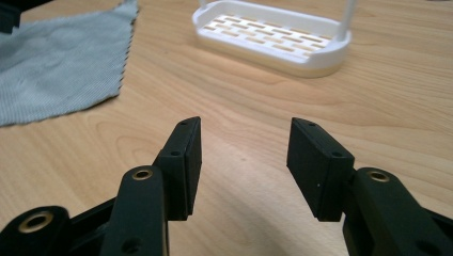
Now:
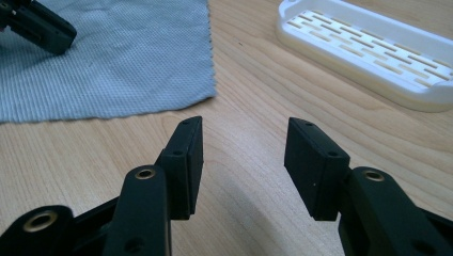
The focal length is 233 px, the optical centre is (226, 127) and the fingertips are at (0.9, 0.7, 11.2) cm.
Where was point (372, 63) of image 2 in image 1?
[271, 47]
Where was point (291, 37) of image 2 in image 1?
[206, 39]
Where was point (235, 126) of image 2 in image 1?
[160, 119]
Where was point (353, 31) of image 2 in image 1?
[257, 25]
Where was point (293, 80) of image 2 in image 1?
[210, 73]
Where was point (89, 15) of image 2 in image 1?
[31, 42]
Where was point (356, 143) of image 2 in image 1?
[259, 112]
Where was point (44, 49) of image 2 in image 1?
out of view
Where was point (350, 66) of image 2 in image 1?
[254, 53]
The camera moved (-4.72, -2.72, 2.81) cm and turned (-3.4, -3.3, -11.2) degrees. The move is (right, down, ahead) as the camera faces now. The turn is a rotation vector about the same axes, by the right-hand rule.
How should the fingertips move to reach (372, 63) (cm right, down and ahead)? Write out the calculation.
In image 1: (271, 47)
Lens distortion: small
Corrected for the turn = (271, 47) rotated by (3.4, 3.3, 11.2) degrees = (303, 42)
Shift in x = 303 - 372 = -69 px
Pixels from centre = 303 - 226 = 77 px
Depth = (focal length * move right - pixels from centre * move ahead) / shift = (233 * (-4.72) - 77 * 2.81) / (-69) = (-1099.76 - 216.37) / (-69) = -1316.13 / (-69) = 19.1 cm
Right of the camera = (x - centre x) * depth / focal length = (372 - 226) * 19.1 / 233 = 12.0 cm
Down from the camera = (y - centre y) * depth / focal length = (63 - 127) * 19.1 / 233 = -5.2 cm
Offset = (right, down, depth) - fingertips = (12.0, -5.2, 19.1) - (0.9, 0.7, 11.2) = (11.1, -5.9, 7.9) cm
Between the fingers? no
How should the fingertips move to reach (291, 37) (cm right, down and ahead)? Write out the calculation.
In image 1: (206, 39)
Lens distortion: small
Corrected for the turn = (206, 39) rotated by (3.4, 3.3, 11.2) degrees = (238, 22)
Shift in x = 238 - 291 = -53 px
Pixels from centre = 238 - 226 = 12 px
Depth = (focal length * move right - pixels from centre * move ahead) / shift = (233 * (-4.72) - 12 * 2.81) / (-53) = (-1099.76 - 33.72) / (-53) = -1133.48 / (-53) = 21.4 cm
Right of the camera = (x - centre x) * depth / focal length = (291 - 226) * 21.4 / 233 = 6.0 cm
Down from the camera = (y - centre y) * depth / focal length = (37 - 127) * 21.4 / 233 = -8.3 cm
Offset = (right, down, depth) - fingertips = (6.0, -8.3, 21.4) - (0.9, 0.7, 11.2) = (5.1, -9.0, 10.2) cm
Between the fingers? no
